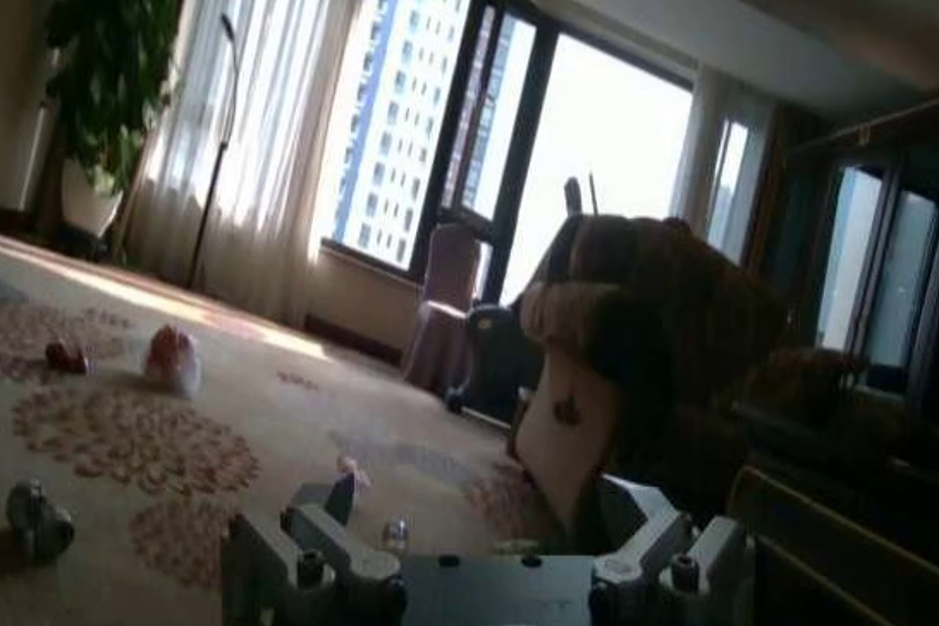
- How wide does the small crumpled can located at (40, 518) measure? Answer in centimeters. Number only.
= 7.6
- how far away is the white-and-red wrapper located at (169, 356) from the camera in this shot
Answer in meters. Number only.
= 1.766
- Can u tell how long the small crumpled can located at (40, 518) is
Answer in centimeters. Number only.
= 12.3
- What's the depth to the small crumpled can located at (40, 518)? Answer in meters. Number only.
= 0.875
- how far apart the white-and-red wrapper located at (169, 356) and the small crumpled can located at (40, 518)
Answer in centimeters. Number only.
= 93.2
